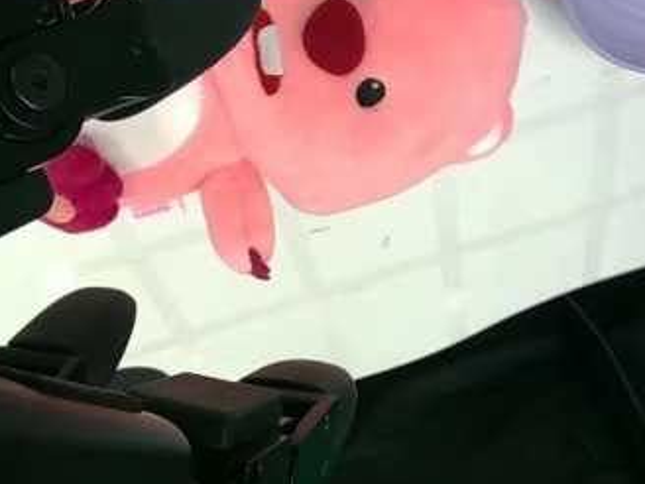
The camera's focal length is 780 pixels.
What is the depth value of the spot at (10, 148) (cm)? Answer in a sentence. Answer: The distance from the camera to the spot at (10, 148) is 8.0 cm.
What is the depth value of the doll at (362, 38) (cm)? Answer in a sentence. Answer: The distance from the camera to the doll at (362, 38) is 25.0 cm.
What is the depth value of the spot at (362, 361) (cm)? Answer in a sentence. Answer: The distance from the camera to the spot at (362, 361) is 56.5 cm.
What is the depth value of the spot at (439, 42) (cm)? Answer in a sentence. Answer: The distance from the camera to the spot at (439, 42) is 25.4 cm.
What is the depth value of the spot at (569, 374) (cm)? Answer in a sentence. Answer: The distance from the camera to the spot at (569, 374) is 87.0 cm.
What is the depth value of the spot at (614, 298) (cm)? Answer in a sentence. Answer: The distance from the camera to the spot at (614, 298) is 85.9 cm.
